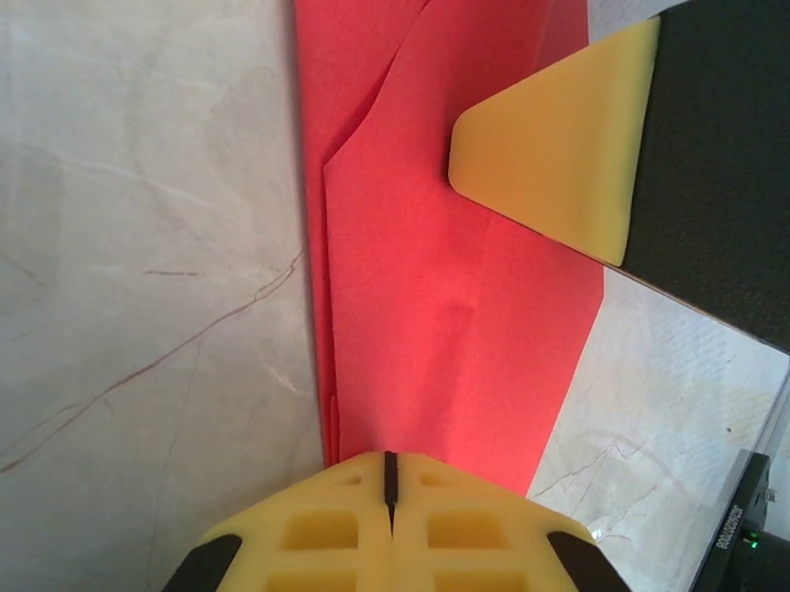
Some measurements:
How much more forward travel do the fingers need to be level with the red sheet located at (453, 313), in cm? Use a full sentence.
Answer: Counting only the direction the gripper points, the red sheet located at (453, 313) is ahead of the jaw tips by 2.5 centimeters.
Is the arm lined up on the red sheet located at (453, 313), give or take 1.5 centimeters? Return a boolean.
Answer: false
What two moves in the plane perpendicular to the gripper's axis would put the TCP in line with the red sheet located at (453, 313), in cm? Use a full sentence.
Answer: To center the red sheet located at (453, 313) on the tool axis, the gripper moves 1.3 centimeters right and 2.3 centimeters up.
